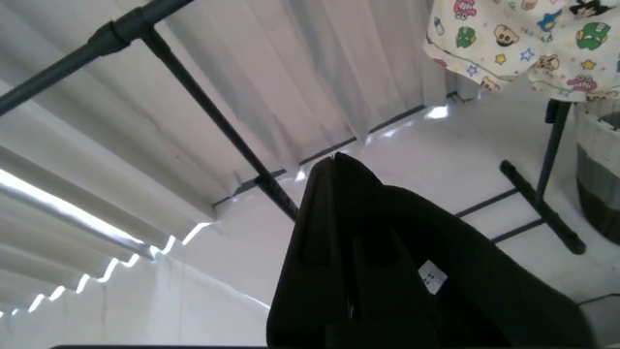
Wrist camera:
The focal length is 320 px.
What is the depth value of point (465, 140) in m? A rough figure will do.
1.4 meters.
Is the distance from the camera to point (114, 186) greater than the distance to point (201, 261)?
No.
Let me know the depth of point (201, 135). In m, please. A rough figure will do.
1.5 meters.
